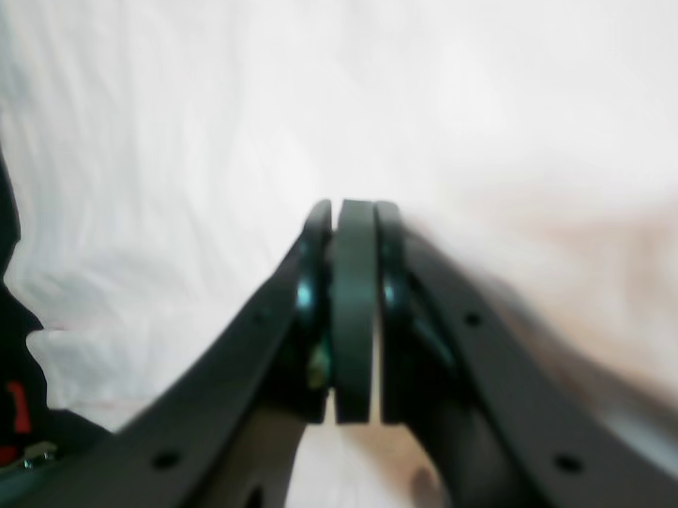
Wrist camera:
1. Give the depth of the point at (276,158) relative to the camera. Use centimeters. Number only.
19.7
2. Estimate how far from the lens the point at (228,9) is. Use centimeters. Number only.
20.2
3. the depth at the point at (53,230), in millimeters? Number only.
370
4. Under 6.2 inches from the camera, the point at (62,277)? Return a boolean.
False
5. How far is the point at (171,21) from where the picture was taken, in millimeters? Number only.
231
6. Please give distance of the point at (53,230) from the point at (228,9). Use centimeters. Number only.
24.2
